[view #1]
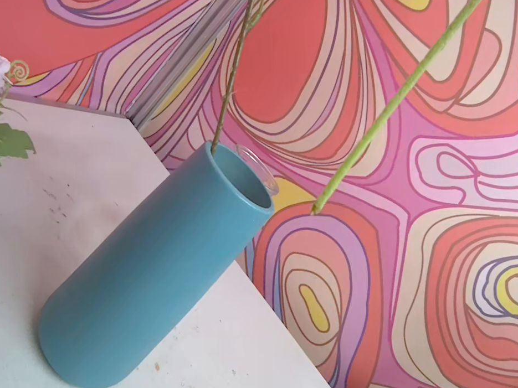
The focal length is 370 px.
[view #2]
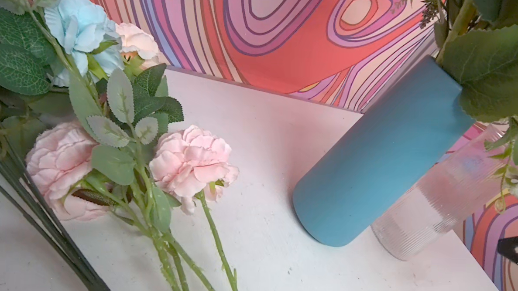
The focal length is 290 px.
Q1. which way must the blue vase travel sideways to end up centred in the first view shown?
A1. right

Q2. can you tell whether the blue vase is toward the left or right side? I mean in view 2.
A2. right

